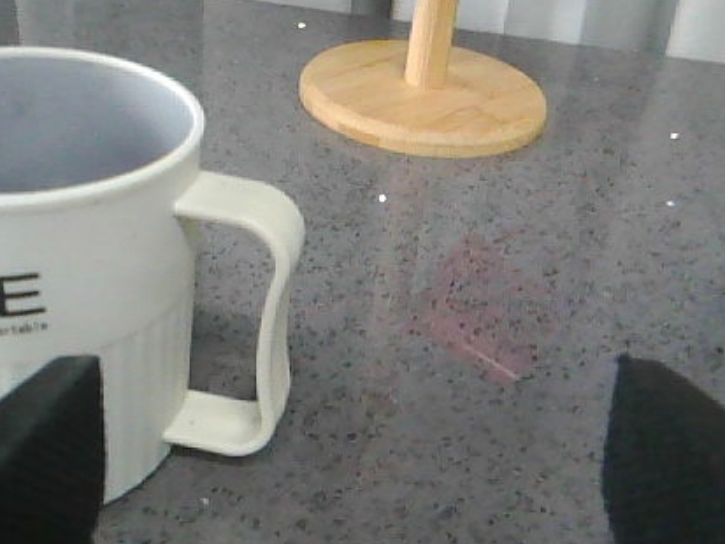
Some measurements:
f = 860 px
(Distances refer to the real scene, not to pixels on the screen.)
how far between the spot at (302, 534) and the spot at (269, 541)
0.9 centimetres

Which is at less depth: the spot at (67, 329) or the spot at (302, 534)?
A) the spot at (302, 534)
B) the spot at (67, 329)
B

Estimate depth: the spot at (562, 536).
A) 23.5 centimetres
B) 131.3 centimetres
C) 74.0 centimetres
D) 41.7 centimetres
A

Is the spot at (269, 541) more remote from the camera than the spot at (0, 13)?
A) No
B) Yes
A

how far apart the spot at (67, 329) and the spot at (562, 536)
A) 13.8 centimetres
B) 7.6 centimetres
A

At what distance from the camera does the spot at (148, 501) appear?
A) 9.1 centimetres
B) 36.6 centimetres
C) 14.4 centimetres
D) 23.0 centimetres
D

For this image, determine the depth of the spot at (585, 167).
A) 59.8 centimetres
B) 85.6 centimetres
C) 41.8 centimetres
C

